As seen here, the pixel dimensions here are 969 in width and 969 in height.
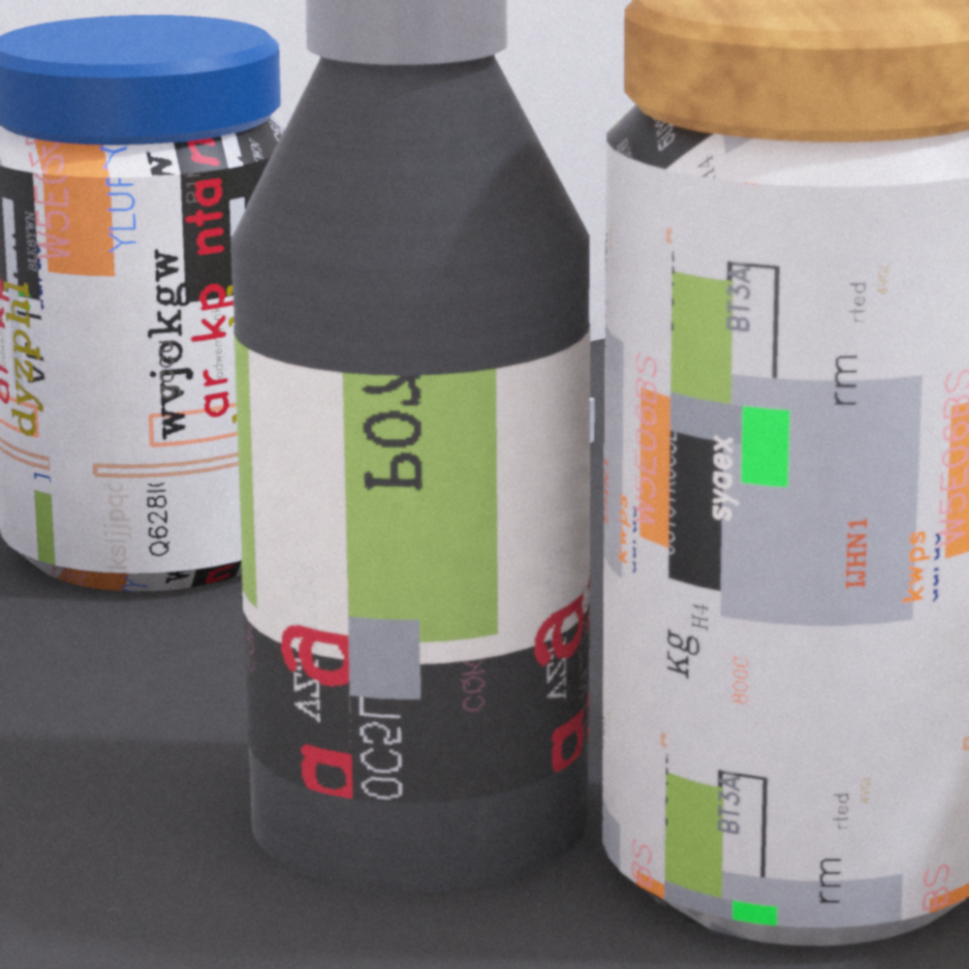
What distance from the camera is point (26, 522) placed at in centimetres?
59.1

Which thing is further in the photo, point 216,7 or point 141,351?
point 216,7

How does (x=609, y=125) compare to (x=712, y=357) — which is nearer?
(x=712, y=357)

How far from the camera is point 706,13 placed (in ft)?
1.372

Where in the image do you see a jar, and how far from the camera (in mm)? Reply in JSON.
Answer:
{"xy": [789, 465], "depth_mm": 420}

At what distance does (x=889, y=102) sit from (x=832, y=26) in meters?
0.013

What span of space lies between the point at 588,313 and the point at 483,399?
0.092 feet

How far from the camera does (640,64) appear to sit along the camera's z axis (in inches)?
16.63

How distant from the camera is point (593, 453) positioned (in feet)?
2.199

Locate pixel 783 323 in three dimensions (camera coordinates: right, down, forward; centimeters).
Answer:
(4.1, -2.2, 41.4)

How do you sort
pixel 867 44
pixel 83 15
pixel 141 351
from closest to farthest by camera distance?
pixel 867 44
pixel 141 351
pixel 83 15

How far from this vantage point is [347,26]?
43.9 centimetres

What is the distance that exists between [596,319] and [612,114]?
0.051 meters

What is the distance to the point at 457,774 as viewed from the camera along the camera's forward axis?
462 millimetres

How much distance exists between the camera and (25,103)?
564mm

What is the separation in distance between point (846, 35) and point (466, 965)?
0.145 meters

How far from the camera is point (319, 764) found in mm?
465

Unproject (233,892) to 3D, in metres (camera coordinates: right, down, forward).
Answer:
(-0.039, 0.063, 0.468)
